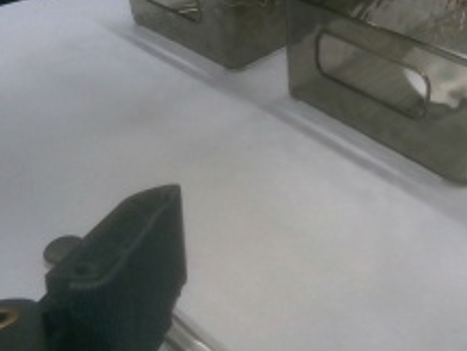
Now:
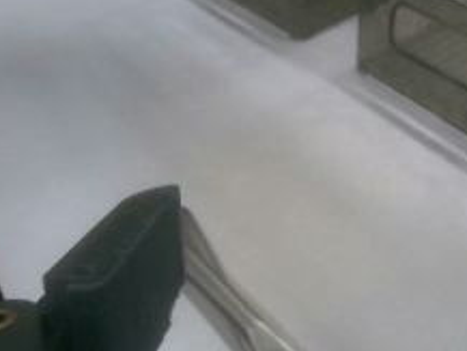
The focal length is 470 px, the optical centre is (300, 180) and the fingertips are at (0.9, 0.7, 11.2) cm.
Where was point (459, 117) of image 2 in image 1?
[387, 135]
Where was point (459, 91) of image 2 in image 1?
[385, 111]
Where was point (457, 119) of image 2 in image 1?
[385, 137]
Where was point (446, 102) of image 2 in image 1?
[374, 122]
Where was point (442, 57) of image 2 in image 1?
[368, 80]
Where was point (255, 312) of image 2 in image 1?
[194, 332]
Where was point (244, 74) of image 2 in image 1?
[180, 105]
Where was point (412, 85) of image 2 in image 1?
[341, 108]
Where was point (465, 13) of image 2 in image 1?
[385, 39]
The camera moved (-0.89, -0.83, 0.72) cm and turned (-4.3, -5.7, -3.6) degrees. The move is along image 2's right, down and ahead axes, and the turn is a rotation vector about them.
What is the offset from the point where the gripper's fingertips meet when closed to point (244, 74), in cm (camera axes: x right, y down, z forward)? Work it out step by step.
Match in image 1: (180, 105)
Lens distortion: small
Without the rotation = (180, 105) rotated by (4.3, 5.7, 3.6) degrees = (233, 64)
Disparity in x = 233 − 244 = -11 px
Pixels from centre = 233 − 300 = -67 px
Depth = (focal length × move right − pixels from centre × move ahead) / disparity = (470 × (-0.89) − (-67) × 0.72) / (-11) = (-418.3 − (-48.24)) / (-11) = -370.06 / (-11) = 33.6 cm
Right of the camera = (x − centre x) × depth / focal length = (244 − 300) × 33.6 / 470 = -4.0 cm
Down from the camera = (y − centre y) × depth / focal length = (74 − 180) × 33.6 / 470 = -7.6 cm
From the fingertips = (right, down, depth) − fingertips = (-4.0, -7.6, 33.6) − (0.9, 0.7, 11.2) = (-4.9, -8.3, 22.4) cm
Would closing now pinch that exact spot? no
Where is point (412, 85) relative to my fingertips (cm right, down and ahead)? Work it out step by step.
Match in image 1: (341, 108)
Lens distortion: small
Without the rotation = (341, 108) rotated by (4.3, 5.7, 3.6) degrees = (395, 74)
Disparity in x = 395 − 412 = -17 px
Pixels from centre = 395 − 300 = 95 px
Depth = (focal length × move right − pixels from centre × move ahead) / disparity = (470 × (-0.89) − 95 × 0.72) / (-17) = (-418.3 − 68.4) / (-17) = -486.7 / (-17) = 28.6 cm
Right of the camera = (x − centre x) × depth / focal length = (412 − 300) × 28.6 / 470 = 6.8 cm
Down from the camera = (y − centre y) × depth / focal length = (85 − 180) × 28.6 / 470 = -5.8 cm
From the fingertips = (right, down, depth) − fingertips = (6.8, -5.8, 28.6) − (0.9, 0.7, 11.2) = (5.9, -6.5, 17.4) cm
Would closing now pinch that exact spot? no
